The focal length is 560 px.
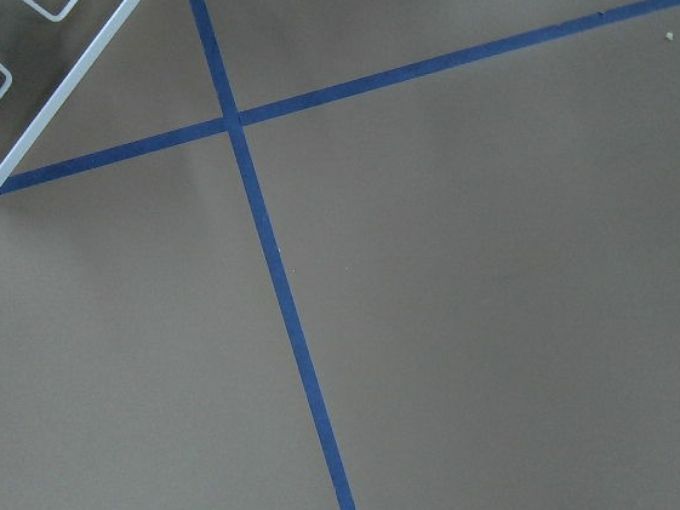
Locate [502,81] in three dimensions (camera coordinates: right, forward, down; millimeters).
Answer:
(111, 394, -119)

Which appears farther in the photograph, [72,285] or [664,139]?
[664,139]

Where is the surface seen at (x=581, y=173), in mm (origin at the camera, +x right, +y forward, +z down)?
(167, 396, -56)

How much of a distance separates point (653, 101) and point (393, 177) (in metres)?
0.193

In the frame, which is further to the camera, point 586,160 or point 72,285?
point 586,160

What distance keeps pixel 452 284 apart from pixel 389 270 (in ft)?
0.145

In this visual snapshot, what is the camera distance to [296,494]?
37.0cm

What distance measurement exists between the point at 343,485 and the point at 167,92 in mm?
286

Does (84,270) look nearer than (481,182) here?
Yes

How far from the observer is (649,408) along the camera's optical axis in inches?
15.46

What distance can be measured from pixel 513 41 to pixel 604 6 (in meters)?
0.071

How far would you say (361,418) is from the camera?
0.376 metres

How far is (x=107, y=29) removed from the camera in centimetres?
36.6

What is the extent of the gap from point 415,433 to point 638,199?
224mm

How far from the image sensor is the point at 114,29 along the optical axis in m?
0.370

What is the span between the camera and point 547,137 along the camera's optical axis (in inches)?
15.54

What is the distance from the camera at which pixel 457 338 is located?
0.384 metres

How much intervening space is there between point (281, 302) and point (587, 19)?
0.948ft

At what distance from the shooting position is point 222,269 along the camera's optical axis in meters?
0.371

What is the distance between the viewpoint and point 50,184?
0.364 meters

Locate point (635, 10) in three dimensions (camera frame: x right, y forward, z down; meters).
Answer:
(0.208, 0.404, -0.172)
